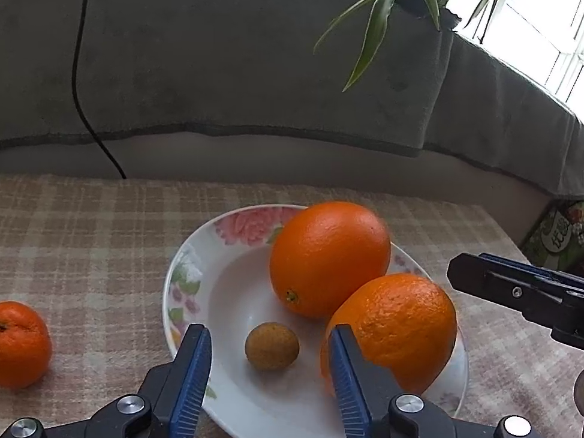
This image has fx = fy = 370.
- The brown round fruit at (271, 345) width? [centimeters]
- 2.7 cm
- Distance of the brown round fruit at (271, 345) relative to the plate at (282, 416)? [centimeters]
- 3.5 cm
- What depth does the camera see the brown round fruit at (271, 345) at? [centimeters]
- 17.3 cm
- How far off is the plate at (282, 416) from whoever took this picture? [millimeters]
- 160 mm
